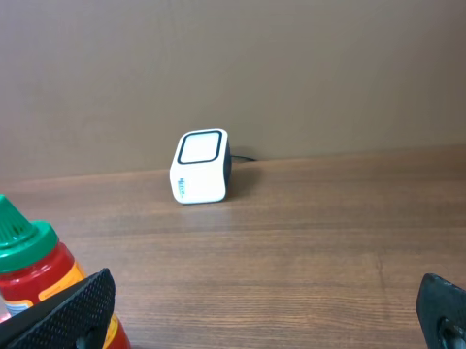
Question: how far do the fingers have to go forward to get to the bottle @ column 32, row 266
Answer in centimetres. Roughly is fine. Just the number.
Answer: 8

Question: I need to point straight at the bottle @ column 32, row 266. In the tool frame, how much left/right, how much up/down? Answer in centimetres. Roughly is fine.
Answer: 14 left and 6 down

